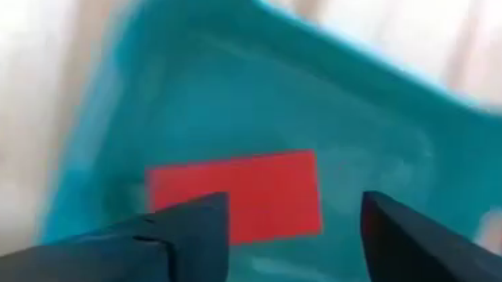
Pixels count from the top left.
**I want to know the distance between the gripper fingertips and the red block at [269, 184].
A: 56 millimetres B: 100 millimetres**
A

